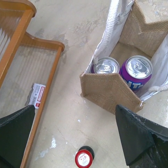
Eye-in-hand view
From where the camera sits, does the red cap at (84, 158) lie nearer than the bag at (108, 91)? Reply YES or NO.
YES
depth of the paper tag at (36, 95)
(in centimeters)
37.6
Is the point at (107, 13) nearer to the camera than the point at (32, 96), or the other way round?
point at (32, 96)
Measure the straight-line distance from the point at (57, 86) to the bag at (108, 91). (in centimeters)
16.6
how much further back is the point at (41, 60) compared to the point at (153, 125)
(in centimeters)
35.2
